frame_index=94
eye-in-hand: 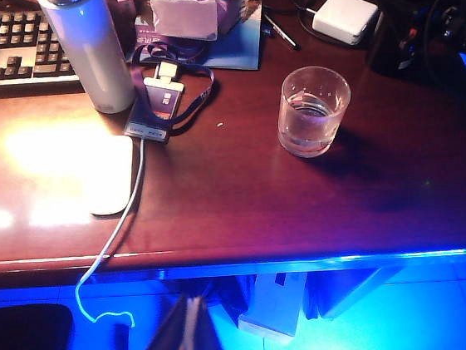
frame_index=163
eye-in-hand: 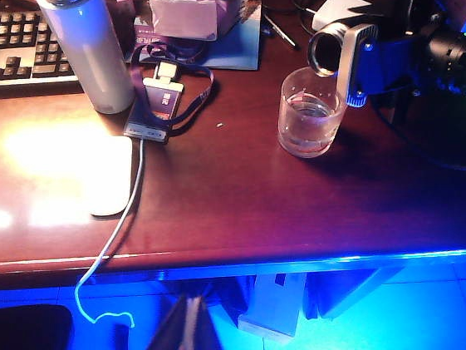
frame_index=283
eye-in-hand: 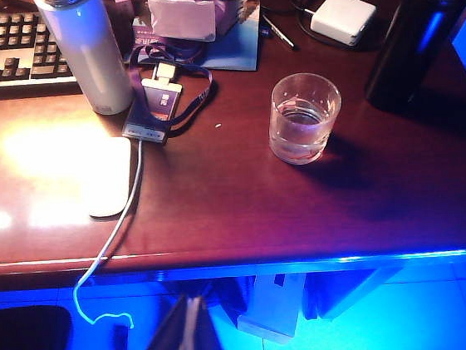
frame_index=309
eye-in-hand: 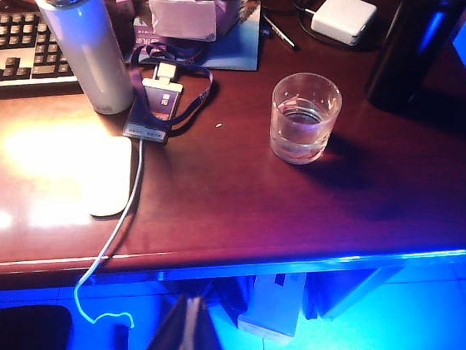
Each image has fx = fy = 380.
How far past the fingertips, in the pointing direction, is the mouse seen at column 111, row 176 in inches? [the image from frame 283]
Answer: 13.4 inches
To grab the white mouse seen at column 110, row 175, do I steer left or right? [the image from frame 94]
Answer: left
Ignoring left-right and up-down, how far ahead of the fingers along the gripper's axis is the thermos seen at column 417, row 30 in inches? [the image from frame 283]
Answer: 14.6 inches
